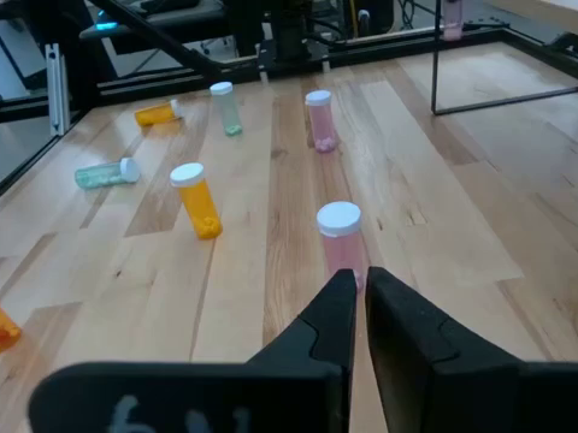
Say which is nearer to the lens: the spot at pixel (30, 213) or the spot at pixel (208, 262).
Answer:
The spot at pixel (208, 262).
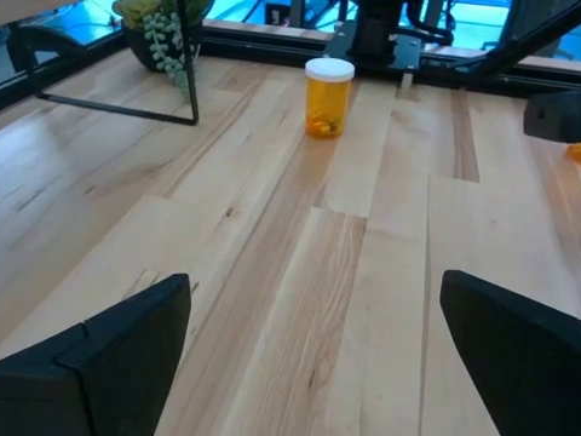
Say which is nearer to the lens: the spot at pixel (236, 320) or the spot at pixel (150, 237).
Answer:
The spot at pixel (236, 320).
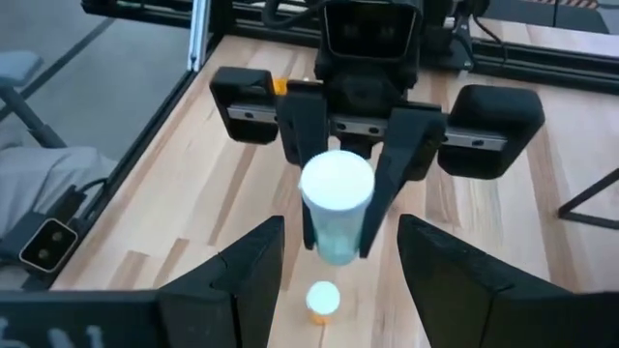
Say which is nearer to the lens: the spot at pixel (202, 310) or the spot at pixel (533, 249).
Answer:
The spot at pixel (202, 310).
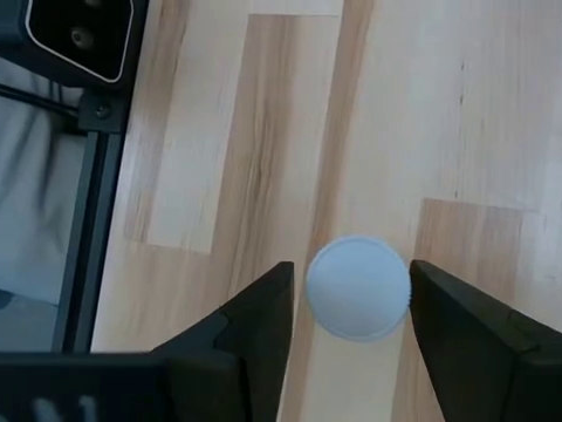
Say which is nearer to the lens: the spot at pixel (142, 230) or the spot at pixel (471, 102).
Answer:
The spot at pixel (471, 102).
